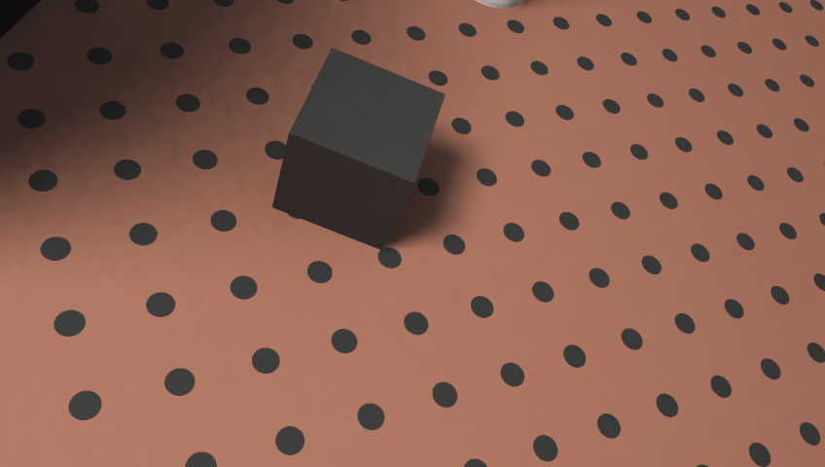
The block at (356, 149) is at a depth of 286 mm.
The estimated depth of the surface at (278, 73) from the camera is 362 mm.
Looking through the camera, the surface at (384, 125) is about 296 mm away.
The vector from the block at (356, 149) to the surface at (74, 363) has a length of 126 mm.
By my estimate, the surface at (359, 191) is 297 mm from the camera.
The camera is separated from the surface at (74, 363) by 265 mm.
